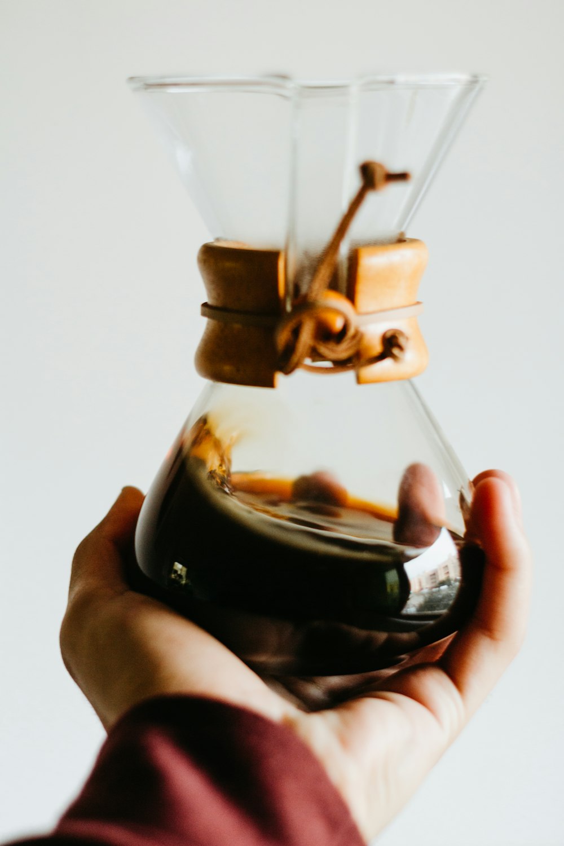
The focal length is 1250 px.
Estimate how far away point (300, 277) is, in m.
0.452
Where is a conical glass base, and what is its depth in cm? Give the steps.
Position in the image: (311, 525)
Edge pixels: (149, 492), (476, 561)
Size in the image = √((476 - 149)² + (561 - 492)²) = 334 px
Physical size ≈ 12.6 cm
Depth = focal length × physical size / size in the image = 1250 × 12.6 / 334 = 47.2 cm
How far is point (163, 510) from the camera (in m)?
0.482
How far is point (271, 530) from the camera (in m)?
0.459
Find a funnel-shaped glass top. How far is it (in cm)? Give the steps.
Position in the image: (304, 153)
Edge pixels: (175, 158), (446, 145)
Size in the image = √((446 - 175)² + (158 - 145)²) = 271 px
Physical size ≈ 9.8 cm
Depth = focal length × physical size / size in the image = 1250 × 9.8 / 271 = 45.2 cm
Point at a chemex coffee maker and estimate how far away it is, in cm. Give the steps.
Position in the image: (311, 379)
Edge pixels: (303, 83), (315, 675)
Size in the image = √((315 - 303)² + (675 - 83)²) = 592 px
Physical size ≈ 21.8 cm
Depth = focal length × physical size / size in the image = 1250 × 21.8 / 592 = 46.0 cm
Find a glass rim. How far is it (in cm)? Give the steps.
Position in the image: (299, 83)
Edge pixels: (130, 86), (484, 80)
Size in the image = √((484 - 130)² + (86 - 80)²) = 354 px
Physical size ≈ 12.3 cm
Depth = focal length × physical size / size in the image = 1250 × 12.3 / 354 = 43.4 cm
